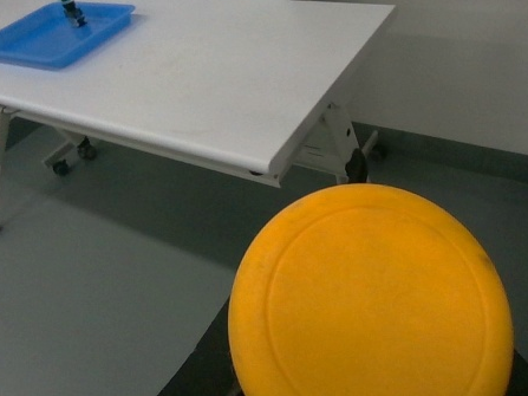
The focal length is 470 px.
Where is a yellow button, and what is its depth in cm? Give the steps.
Position in the image: (371, 312)
Edge pixels: (228, 308), (509, 308)
Apparent size = 509 - 228 = 281 px
Actual size ~ 4.1 cm
Distance from the camera = focal length * actual size / apparent size = 470 * 4.1 / 281 = 6.9 cm
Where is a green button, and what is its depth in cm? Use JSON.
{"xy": [65, 4], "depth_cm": 108.1}
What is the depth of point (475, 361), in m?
0.06
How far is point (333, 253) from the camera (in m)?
0.07
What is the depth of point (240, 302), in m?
0.07
